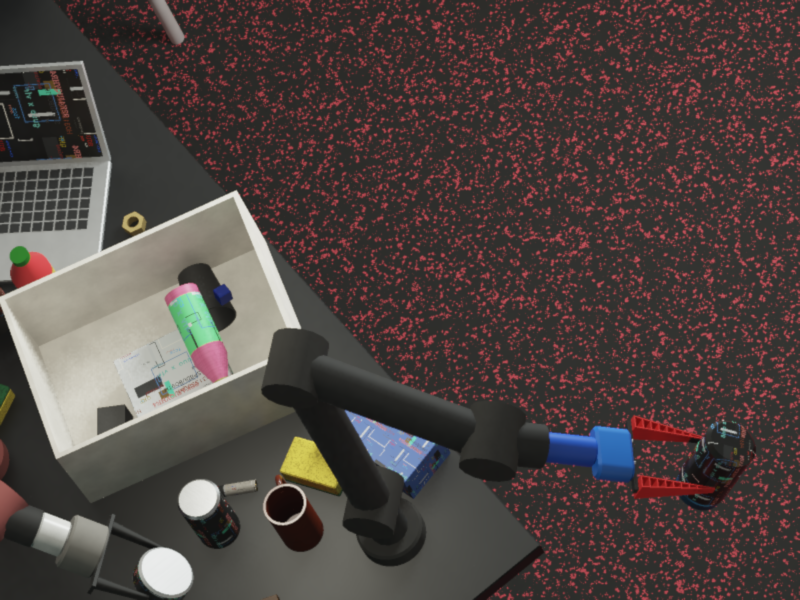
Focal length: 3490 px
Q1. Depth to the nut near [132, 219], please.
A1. Approx. 18.2 ft.

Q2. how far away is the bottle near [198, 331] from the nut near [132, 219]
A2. Approx. 1.1 ft.

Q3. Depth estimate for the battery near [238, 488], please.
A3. Approx. 17.3 ft.

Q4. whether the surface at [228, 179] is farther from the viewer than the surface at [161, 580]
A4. Yes.

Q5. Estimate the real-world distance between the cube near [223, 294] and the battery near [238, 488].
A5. Approx. 1.0 ft.

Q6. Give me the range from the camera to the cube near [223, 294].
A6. Approx. 17.5 ft.

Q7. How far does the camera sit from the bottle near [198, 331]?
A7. Approx. 17.3 ft.

